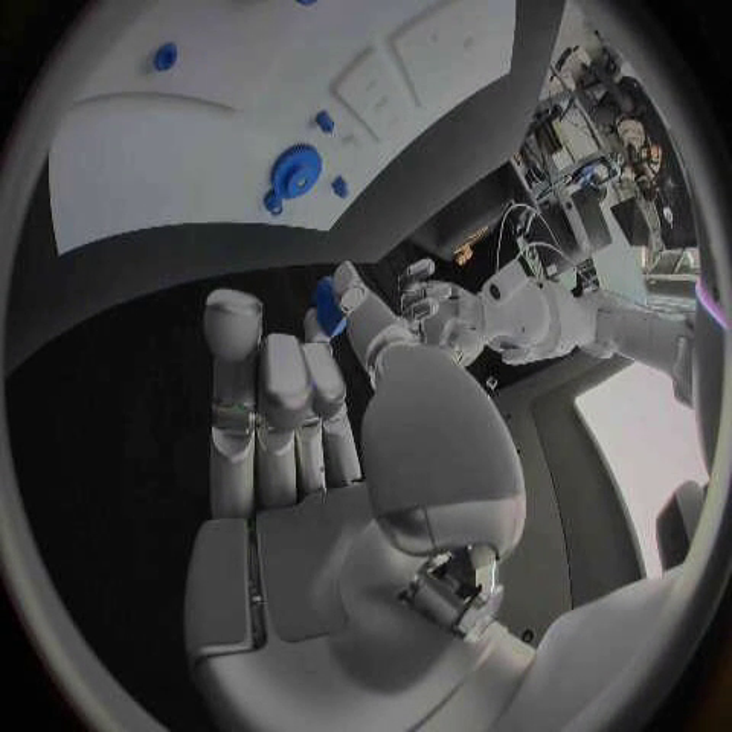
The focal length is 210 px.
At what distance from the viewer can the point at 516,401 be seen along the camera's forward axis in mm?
2228

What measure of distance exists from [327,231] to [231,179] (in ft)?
0.78

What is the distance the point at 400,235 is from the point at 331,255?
0.28 m

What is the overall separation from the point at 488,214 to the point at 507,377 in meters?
2.19

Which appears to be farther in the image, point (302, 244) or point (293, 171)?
point (302, 244)

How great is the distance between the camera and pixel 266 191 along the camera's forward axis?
0.625ft

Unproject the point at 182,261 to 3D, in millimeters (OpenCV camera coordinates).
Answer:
(-223, -104, 188)

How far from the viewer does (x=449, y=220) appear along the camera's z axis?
3.927ft

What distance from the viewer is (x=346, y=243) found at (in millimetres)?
470

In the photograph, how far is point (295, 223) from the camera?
0.28 meters

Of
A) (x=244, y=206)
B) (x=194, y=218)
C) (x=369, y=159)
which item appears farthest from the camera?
(x=369, y=159)

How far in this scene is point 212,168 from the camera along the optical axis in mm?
122

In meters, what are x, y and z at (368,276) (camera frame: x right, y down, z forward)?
(0.060, -0.490, 1.371)

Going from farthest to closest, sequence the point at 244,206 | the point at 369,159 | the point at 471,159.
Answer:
1. the point at 471,159
2. the point at 369,159
3. the point at 244,206

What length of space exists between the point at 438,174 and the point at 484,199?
1.01 meters

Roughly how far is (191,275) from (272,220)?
0.13 metres

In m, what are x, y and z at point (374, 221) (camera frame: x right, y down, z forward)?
(0.035, -0.273, 0.444)

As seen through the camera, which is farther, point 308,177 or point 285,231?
point 285,231

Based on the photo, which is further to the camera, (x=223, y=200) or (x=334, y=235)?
(x=334, y=235)

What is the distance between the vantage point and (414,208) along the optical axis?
18.92 inches

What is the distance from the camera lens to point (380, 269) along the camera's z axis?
156.7cm

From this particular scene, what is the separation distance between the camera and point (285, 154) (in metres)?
0.16

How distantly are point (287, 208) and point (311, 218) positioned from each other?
6.3cm
